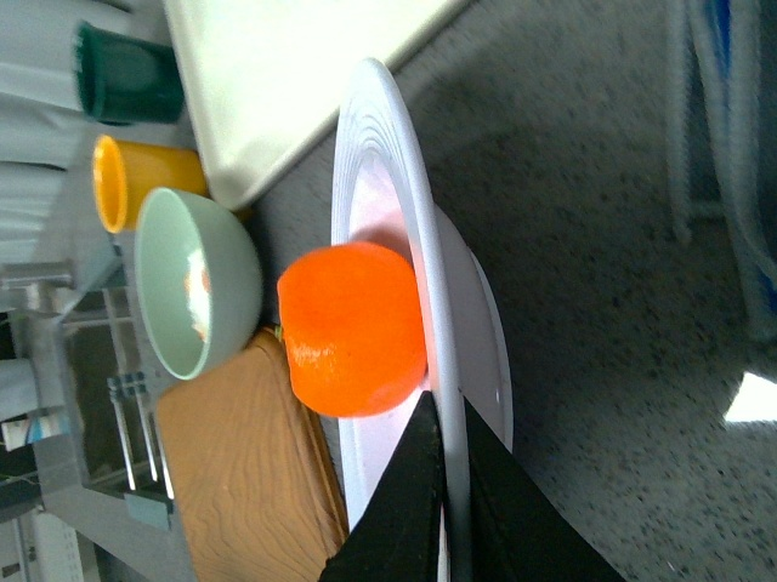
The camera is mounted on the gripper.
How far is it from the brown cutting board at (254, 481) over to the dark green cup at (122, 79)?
328 mm.
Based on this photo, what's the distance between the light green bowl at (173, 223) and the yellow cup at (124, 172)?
49 mm.
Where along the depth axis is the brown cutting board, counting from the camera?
358 mm.
